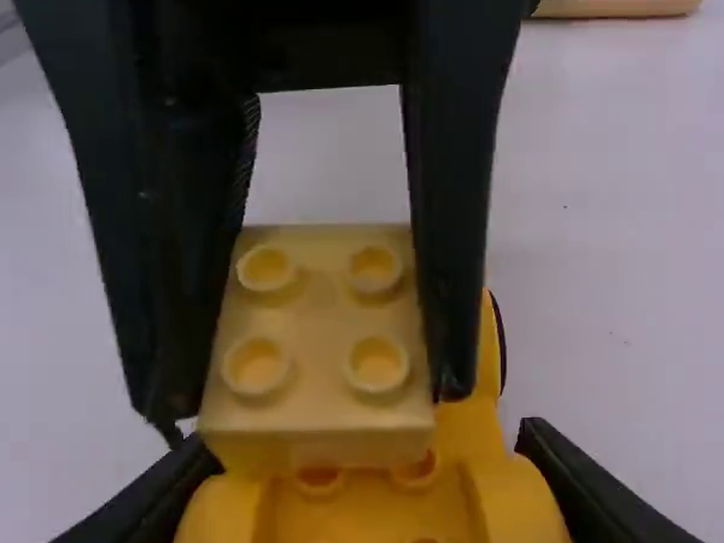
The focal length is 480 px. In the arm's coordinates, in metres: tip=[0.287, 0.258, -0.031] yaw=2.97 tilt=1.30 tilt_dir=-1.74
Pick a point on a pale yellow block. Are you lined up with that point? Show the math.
Pale yellow block: at (322, 310)
Spot straight below the gripper: (381, 446)
Gap right in the picture ~ -0.008 m
Gap up in the picture ~ 0.003 m
Picture right, in the arm's axes = (cos(yaw), sin(yaw)) = (cos(2.97), sin(2.97)) = (-0.985, 0.171)
Picture up, in the arm's axes = (-sin(yaw), cos(yaw)) = (-0.171, -0.985)
Move = gap right * picture right + gap up * picture up = -0.008 * (-0.985, 0.171) + 0.003 * (-0.171, -0.985) = (0.007, -0.004) m
New position = tip + move = (0.287, 0.258) + (0.007, -0.004) = (0.294, 0.254) m
Distance to move = sqrt(0.007**2 + (-0.004)**2) = 0.008 m
Lined up (within 0.02 m)? 0.008 < 0.02, so yes
